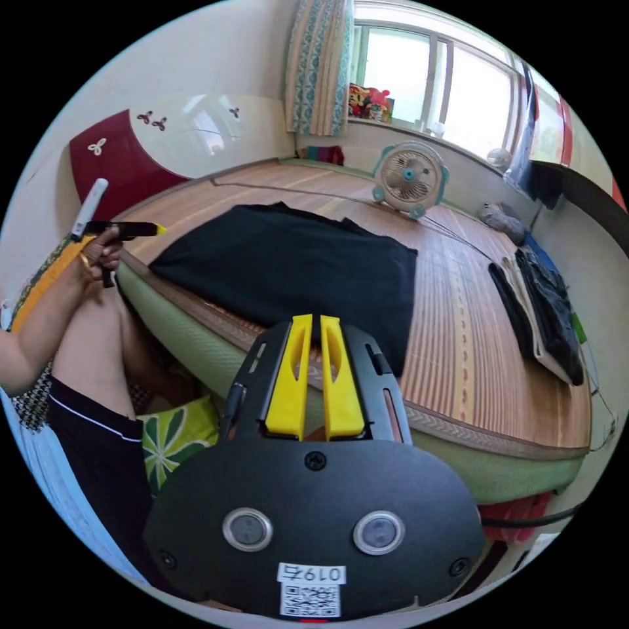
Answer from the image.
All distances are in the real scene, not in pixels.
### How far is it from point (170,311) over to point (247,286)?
Around 28.4 cm, point to point.

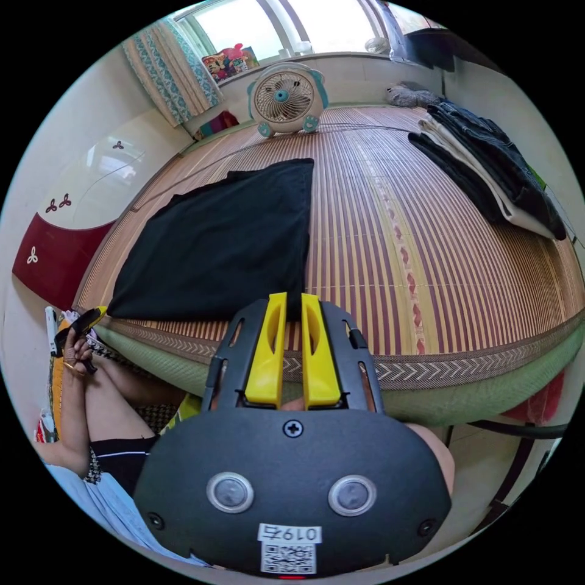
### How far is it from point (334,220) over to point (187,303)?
Around 41.0 cm, point to point.

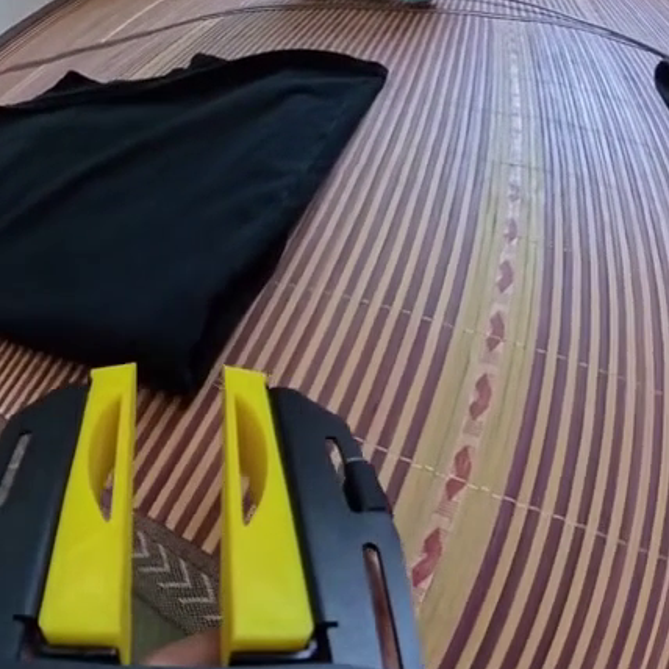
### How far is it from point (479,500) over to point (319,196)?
Around 34.1 cm, point to point.

